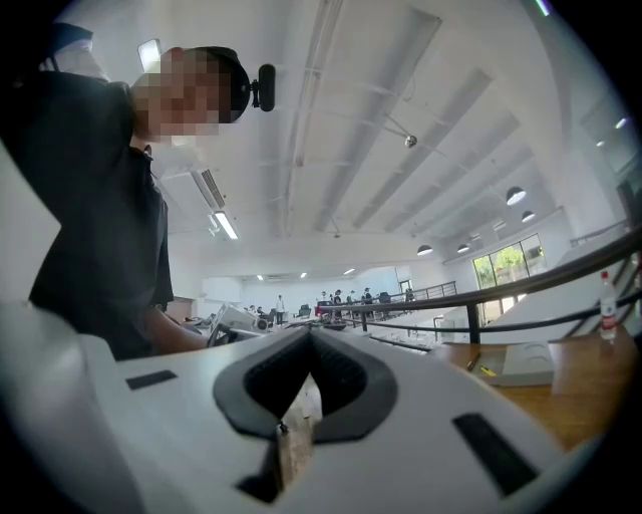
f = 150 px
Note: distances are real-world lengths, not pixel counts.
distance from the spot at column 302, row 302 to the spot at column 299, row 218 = 10.9 feet
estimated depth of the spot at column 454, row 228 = 17.3 feet
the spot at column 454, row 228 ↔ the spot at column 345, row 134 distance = 21.2 feet
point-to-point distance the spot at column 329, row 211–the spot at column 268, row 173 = 7.3 feet
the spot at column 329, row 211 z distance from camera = 15.1 feet
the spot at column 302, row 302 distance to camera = 19.8 feet
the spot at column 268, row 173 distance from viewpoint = 9.7 feet
